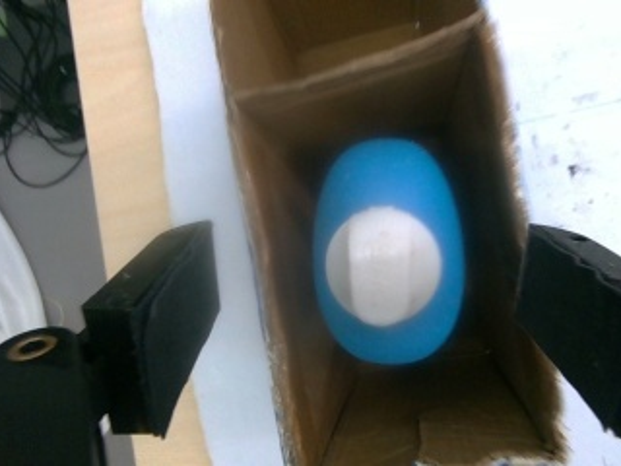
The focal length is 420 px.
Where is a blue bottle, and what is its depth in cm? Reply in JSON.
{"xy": [389, 251], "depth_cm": 11.2}
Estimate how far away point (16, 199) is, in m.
1.193
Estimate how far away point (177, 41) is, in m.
0.361
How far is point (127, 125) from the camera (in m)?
0.377
